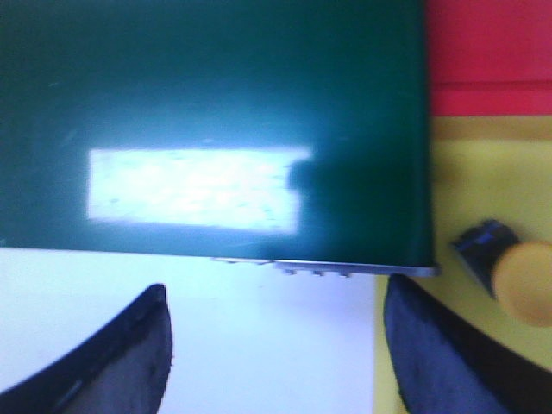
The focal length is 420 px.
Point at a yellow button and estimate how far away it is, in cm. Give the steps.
Location: (522, 275)
Edges: (522, 243), (522, 320)
Span in the image = 320 − 243 = 77 px
Actual span ≈ 3.5 cm
Depth = focal length × actual span ÷ span in the image = 420 × 3.5 ÷ 77 = 19.1 cm
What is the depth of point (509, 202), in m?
0.26
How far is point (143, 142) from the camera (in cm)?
22.6
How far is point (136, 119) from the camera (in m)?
0.23
